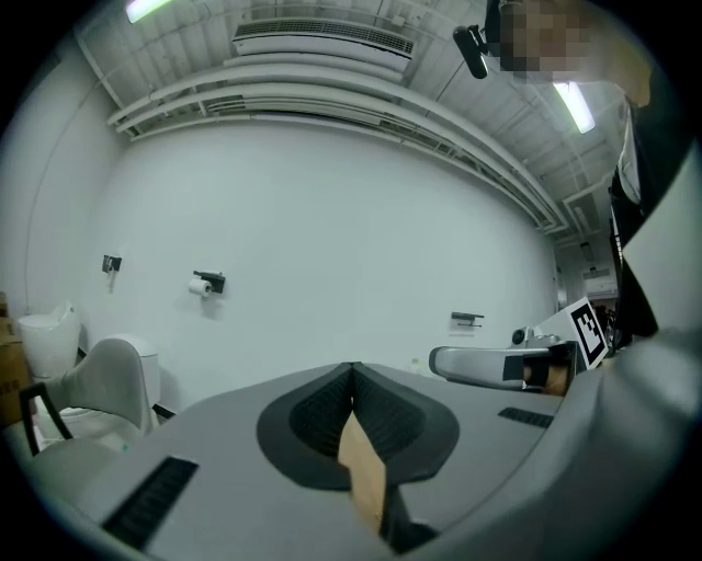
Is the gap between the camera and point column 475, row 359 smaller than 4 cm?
no
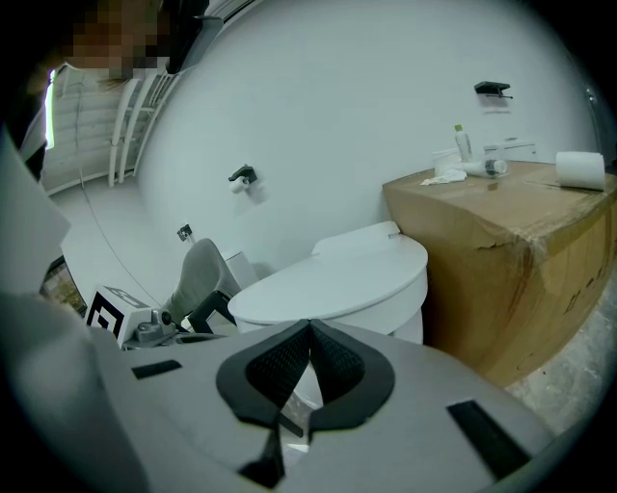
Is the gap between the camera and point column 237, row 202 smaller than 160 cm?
yes
